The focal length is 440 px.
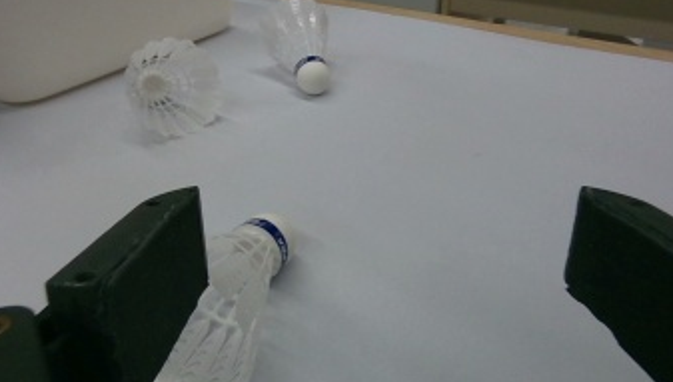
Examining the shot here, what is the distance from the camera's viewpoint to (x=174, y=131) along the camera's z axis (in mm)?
294

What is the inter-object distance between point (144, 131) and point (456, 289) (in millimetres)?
235

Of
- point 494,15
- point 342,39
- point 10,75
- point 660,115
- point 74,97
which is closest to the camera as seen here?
point 660,115

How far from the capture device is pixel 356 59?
1.296 ft

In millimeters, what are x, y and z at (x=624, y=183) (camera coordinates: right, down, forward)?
(158, -4, 234)

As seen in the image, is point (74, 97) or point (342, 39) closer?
point (74, 97)

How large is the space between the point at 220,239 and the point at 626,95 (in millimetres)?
313

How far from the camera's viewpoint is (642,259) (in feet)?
0.244

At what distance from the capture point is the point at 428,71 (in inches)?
14.46

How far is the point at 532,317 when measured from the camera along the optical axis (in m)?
0.172

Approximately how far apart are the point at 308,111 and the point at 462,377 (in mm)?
215

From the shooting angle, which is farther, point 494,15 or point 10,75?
point 494,15

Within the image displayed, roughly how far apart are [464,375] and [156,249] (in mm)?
124

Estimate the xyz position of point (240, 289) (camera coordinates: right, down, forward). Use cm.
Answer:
(-3.1, 3.2, 14.4)

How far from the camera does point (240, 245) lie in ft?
0.538

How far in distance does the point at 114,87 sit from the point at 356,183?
24.7 centimetres

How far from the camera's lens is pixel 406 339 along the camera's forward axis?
0.168m

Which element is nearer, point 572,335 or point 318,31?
point 572,335

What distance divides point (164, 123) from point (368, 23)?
0.902ft

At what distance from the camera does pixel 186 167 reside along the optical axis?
10.54 inches

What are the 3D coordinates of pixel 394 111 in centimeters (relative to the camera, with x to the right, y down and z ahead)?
(4.2, -5.8, 31.2)

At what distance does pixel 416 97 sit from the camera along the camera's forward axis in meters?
0.330

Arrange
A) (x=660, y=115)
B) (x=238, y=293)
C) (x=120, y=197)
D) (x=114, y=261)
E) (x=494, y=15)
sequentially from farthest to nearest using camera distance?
(x=494, y=15)
(x=660, y=115)
(x=120, y=197)
(x=238, y=293)
(x=114, y=261)
